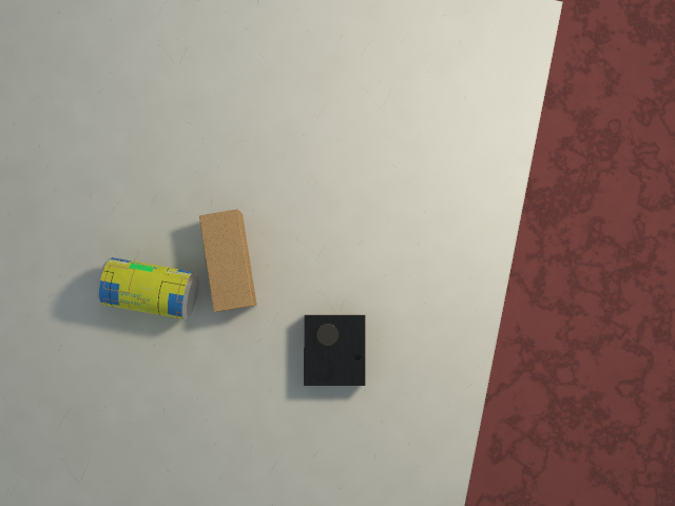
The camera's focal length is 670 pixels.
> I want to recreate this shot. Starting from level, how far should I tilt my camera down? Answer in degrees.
86
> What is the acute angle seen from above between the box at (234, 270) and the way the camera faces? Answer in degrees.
11
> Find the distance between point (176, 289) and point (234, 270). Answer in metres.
0.08
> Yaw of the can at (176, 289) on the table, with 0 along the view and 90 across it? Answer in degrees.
82
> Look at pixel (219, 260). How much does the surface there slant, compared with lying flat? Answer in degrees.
0
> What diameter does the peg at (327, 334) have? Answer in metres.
0.03
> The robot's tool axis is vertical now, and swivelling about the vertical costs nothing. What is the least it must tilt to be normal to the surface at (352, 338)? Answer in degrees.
0
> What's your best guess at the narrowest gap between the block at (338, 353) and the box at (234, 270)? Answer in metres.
0.07
